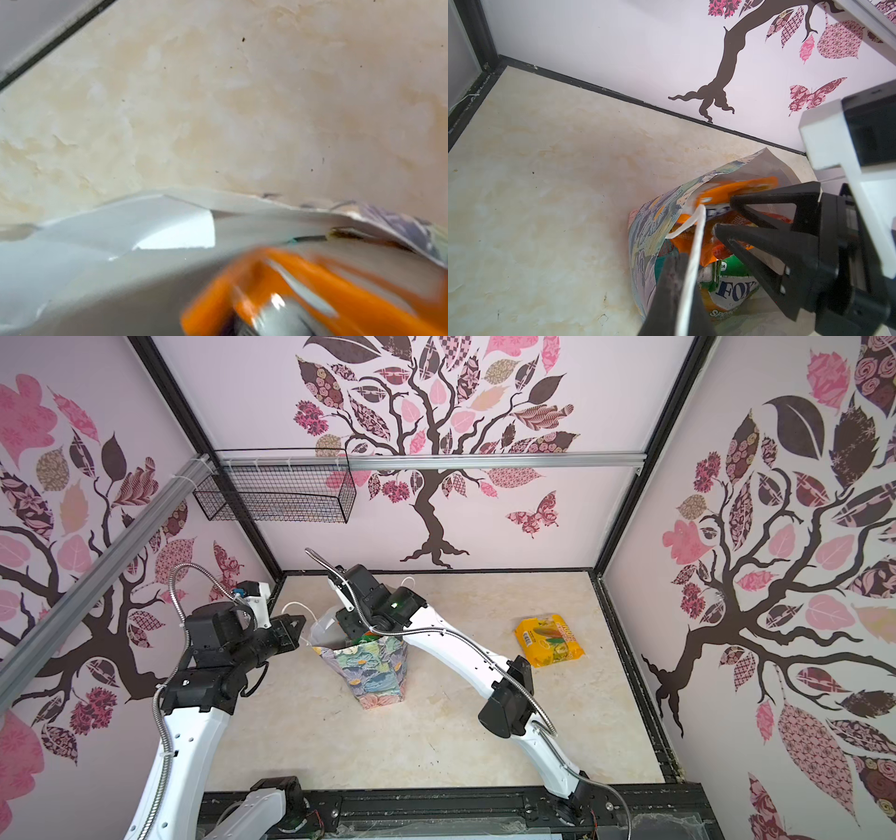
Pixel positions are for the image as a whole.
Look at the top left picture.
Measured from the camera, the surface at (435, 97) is 37 cm away.
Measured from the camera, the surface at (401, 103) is 37 cm away.
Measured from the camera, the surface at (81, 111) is 44 cm away.
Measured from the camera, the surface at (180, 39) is 44 cm away.
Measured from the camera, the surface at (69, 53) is 47 cm away.
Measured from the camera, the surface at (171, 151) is 41 cm away.
